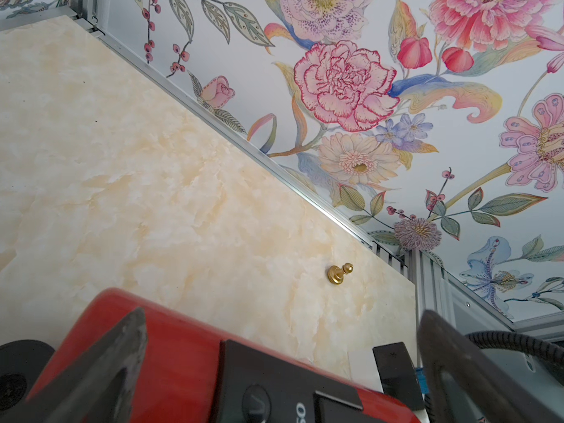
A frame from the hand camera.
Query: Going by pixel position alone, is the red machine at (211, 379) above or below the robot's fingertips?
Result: In the picture, the red machine at (211, 379) is below the robot's fingertips.
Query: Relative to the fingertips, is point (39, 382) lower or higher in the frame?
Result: In the frame, point (39, 382) appears lower than the fingertips.
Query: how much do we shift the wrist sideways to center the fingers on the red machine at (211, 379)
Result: For the fingers to line up with the red machine at (211, 379), the hand should shift 28 millimeters to the left.
